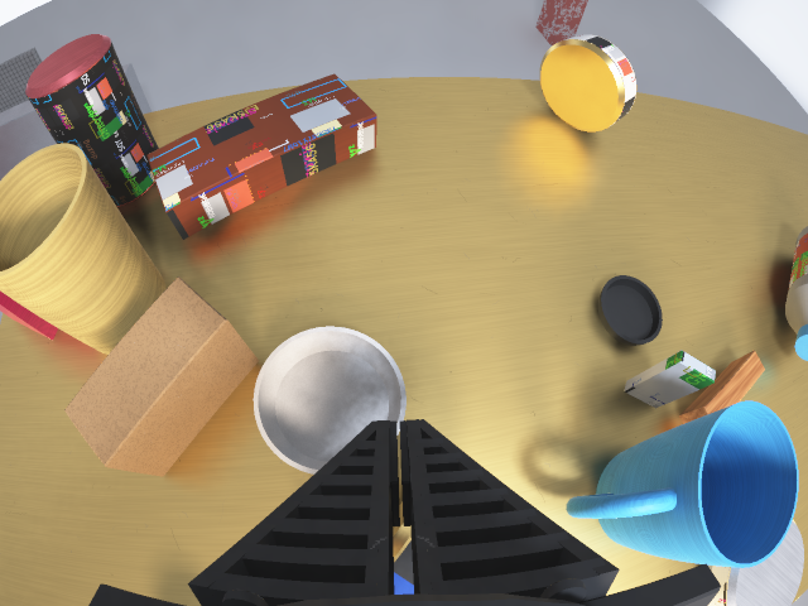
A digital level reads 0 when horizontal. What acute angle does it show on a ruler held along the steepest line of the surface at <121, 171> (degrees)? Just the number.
90
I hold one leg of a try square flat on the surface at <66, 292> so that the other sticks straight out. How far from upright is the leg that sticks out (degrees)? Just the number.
88
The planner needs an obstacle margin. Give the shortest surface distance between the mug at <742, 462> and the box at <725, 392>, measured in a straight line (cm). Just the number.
2.4
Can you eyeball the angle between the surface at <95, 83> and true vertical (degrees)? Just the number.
0
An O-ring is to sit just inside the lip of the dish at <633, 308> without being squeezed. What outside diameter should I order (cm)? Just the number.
4.5
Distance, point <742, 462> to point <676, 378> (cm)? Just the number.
6.2
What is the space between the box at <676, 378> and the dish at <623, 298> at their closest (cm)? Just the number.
2.3
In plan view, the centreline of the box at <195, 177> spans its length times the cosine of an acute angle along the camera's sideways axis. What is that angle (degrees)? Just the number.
34
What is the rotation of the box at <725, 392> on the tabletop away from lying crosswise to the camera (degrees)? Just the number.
28
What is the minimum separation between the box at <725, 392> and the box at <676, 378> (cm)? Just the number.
2.0
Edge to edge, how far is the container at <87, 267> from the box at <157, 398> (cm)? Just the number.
2.7
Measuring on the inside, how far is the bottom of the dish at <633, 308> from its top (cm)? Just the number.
0.7
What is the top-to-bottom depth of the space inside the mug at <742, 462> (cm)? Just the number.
9.1
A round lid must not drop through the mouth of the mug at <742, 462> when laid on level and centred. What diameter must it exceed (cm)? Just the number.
6.9
